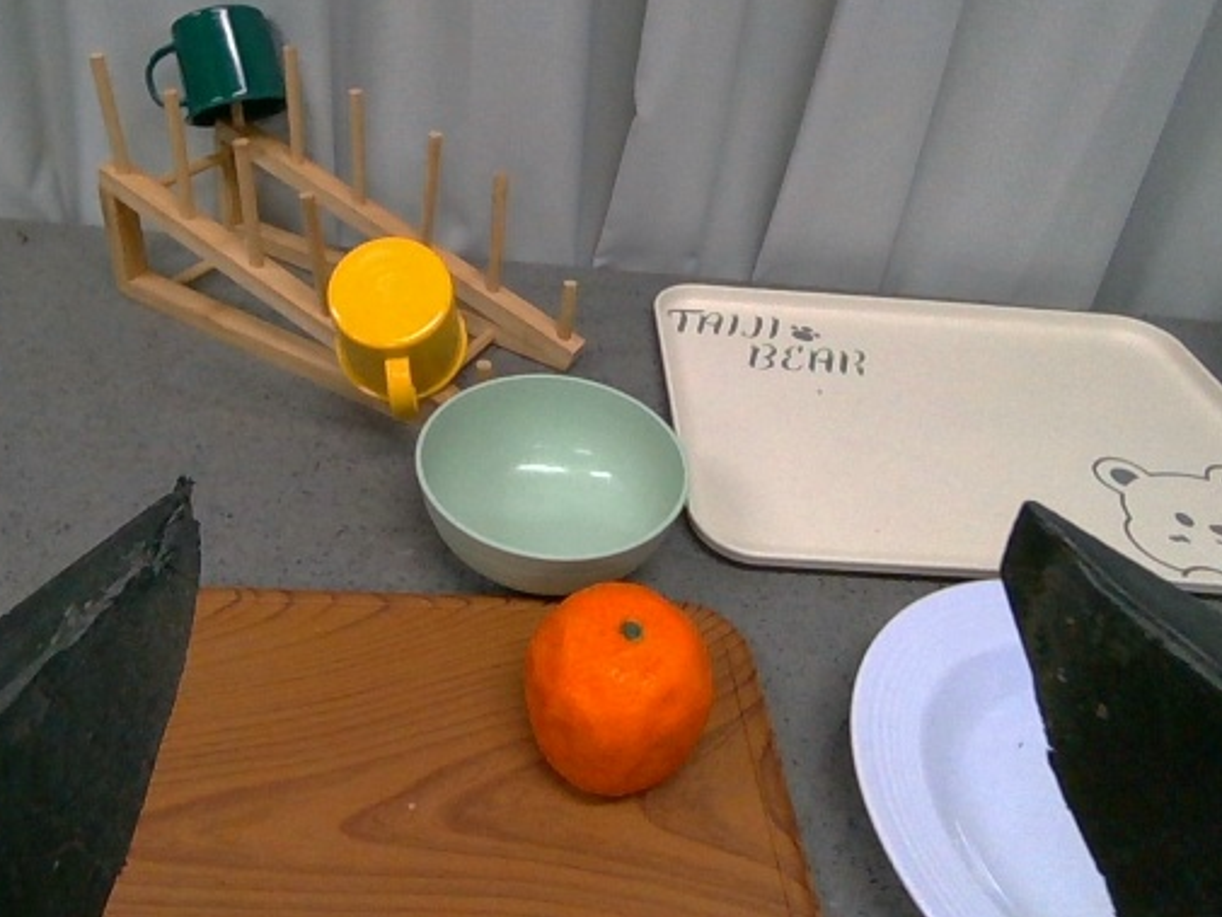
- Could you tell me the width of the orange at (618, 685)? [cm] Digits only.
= 7.3
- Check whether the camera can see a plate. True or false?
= True.
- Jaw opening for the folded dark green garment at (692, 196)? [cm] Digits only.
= Not in frame.
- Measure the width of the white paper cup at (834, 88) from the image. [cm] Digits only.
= No white paper cup in this image.
